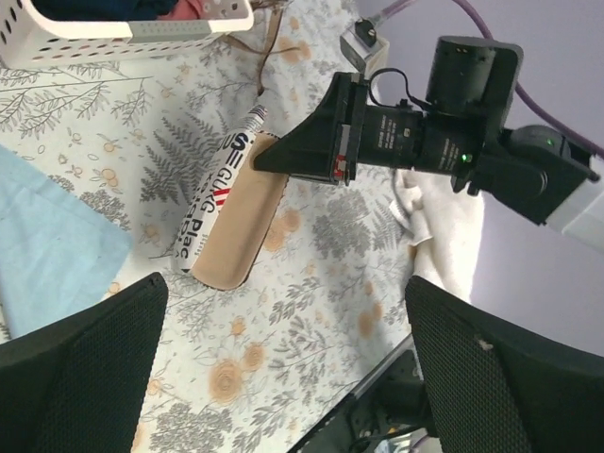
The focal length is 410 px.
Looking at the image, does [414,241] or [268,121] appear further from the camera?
[414,241]

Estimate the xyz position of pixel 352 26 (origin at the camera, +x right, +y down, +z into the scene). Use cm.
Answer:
(4.8, -19.2, 39.1)

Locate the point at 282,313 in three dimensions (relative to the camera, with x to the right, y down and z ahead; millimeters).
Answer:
(-23, 101, 470)

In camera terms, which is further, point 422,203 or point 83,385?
point 422,203

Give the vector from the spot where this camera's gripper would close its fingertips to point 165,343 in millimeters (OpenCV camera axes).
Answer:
(-115, 83, 204)

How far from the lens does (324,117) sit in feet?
1.249

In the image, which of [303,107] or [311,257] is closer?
[311,257]

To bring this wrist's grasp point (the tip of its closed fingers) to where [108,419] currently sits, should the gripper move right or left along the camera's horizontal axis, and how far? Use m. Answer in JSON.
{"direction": "left", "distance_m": 0.043}

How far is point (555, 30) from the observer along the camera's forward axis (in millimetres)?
624

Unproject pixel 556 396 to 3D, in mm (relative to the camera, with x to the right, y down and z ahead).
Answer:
(42, 28, 66)

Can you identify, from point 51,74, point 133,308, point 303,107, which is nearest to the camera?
point 133,308

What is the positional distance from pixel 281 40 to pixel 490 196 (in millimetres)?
456

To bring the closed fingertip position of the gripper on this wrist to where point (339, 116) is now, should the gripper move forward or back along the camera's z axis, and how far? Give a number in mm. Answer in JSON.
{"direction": "forward", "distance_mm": 223}

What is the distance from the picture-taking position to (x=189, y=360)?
0.367 metres

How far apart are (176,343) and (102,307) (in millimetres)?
273

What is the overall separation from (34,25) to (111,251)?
16.9cm

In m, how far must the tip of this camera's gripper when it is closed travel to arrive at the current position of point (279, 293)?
0.329

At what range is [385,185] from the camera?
2.348 ft

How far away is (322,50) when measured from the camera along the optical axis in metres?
0.629

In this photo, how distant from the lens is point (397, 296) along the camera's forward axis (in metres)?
0.679

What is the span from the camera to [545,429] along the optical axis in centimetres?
6.9

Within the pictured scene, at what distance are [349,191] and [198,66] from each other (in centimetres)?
28.9

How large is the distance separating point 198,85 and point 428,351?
391 millimetres

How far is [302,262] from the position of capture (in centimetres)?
51.1

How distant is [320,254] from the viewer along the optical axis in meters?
0.542

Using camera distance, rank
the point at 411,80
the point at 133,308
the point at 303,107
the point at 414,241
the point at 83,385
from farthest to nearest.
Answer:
the point at 411,80 → the point at 414,241 → the point at 303,107 → the point at 133,308 → the point at 83,385

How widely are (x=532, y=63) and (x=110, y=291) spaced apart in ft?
2.264
